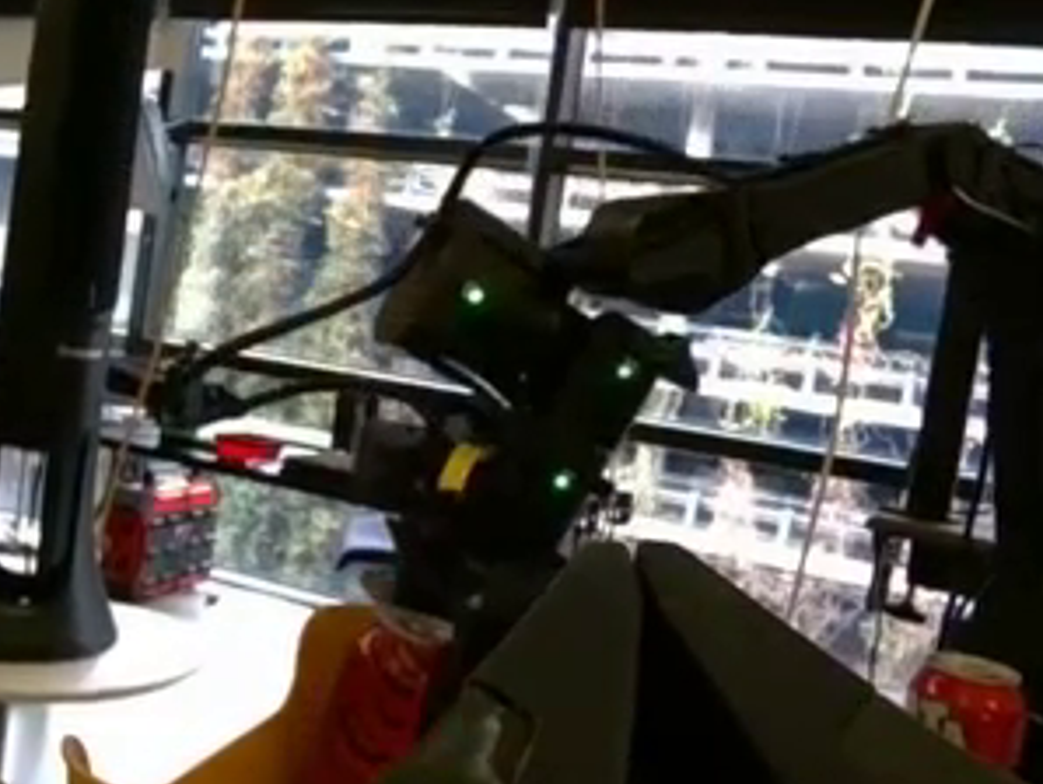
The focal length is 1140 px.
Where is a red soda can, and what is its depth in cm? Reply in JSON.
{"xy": [967, 701], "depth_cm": 63.2}
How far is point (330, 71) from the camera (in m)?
3.83
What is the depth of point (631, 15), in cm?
342.2
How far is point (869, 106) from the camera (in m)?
3.19
